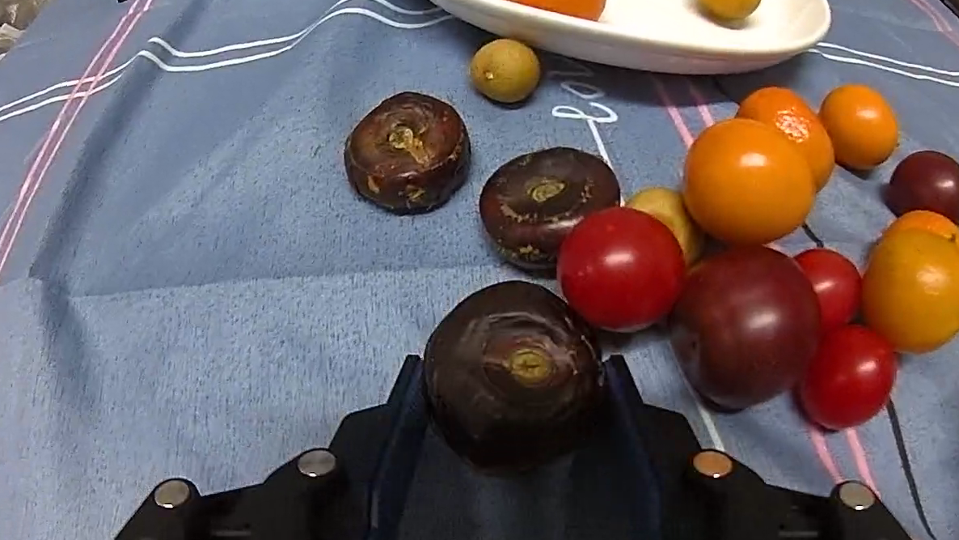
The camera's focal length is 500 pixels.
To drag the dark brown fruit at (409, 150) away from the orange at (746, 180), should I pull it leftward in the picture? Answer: yes
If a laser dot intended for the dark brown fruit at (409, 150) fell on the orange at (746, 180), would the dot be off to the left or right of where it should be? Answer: right
